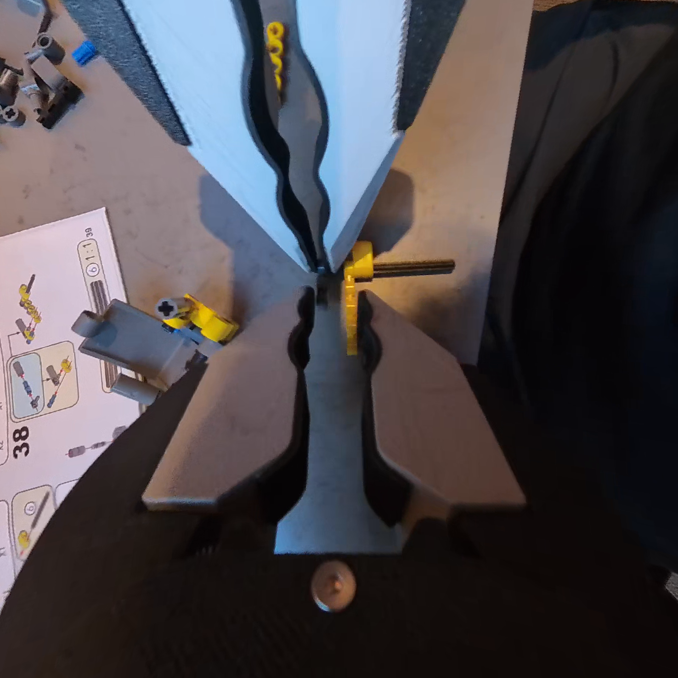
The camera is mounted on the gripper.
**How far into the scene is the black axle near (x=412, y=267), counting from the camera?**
15.5 cm

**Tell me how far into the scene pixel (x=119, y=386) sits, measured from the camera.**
14.5 cm

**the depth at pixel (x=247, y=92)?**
9.1 cm

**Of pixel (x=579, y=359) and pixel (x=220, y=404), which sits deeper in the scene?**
pixel (x=579, y=359)

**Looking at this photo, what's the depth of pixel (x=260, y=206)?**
11.8 cm

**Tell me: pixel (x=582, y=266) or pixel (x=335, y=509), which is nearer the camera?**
pixel (x=335, y=509)

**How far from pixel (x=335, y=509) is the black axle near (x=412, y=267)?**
10.7 cm

